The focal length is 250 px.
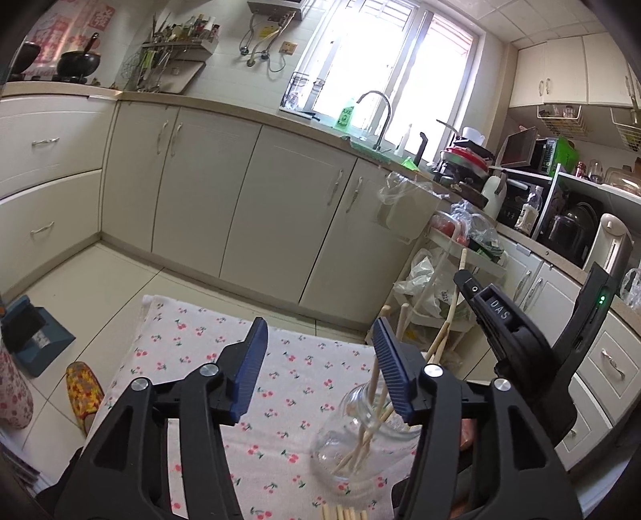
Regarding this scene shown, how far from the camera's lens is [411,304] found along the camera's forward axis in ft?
2.80

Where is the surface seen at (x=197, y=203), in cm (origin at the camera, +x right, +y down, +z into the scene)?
(-49.1, -23.2, 89.6)

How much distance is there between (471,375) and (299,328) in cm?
80.9

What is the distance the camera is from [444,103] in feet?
4.25

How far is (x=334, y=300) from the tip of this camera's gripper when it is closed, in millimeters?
964

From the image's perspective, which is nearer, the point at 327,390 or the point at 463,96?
the point at 327,390

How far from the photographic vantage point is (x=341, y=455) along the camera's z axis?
0.17 m

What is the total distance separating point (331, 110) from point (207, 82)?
31.61 inches

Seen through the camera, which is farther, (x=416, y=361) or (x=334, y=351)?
(x=334, y=351)

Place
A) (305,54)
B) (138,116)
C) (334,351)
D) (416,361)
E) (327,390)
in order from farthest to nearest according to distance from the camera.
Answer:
1. (305,54)
2. (138,116)
3. (334,351)
4. (327,390)
5. (416,361)

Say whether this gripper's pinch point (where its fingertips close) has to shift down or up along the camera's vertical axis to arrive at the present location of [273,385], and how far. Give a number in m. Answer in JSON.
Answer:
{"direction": "down", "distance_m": 0.121}

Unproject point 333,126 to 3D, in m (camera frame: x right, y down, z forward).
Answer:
(0.088, -0.791, 1.303)

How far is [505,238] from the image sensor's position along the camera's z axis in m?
0.88

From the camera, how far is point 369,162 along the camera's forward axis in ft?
2.79

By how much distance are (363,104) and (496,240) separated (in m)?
1.11

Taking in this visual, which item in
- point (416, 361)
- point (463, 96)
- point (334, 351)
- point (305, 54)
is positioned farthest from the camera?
point (463, 96)

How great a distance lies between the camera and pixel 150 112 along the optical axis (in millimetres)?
713

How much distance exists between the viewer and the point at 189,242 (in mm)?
964

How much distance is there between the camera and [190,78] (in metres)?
1.02

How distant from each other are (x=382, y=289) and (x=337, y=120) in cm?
99.1

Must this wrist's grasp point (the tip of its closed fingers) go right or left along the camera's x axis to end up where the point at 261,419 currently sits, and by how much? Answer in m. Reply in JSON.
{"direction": "left", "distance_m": 0.062}

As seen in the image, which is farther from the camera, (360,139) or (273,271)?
(360,139)

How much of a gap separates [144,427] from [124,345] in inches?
33.17

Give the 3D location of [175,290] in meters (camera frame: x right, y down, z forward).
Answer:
(-0.628, 0.131, 0.947)

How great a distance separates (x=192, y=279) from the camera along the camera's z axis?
41.79 inches

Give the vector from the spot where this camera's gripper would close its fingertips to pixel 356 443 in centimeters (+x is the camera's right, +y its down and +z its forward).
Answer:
(3.1, 11.5, 2.9)

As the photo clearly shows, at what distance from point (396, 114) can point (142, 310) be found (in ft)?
5.39
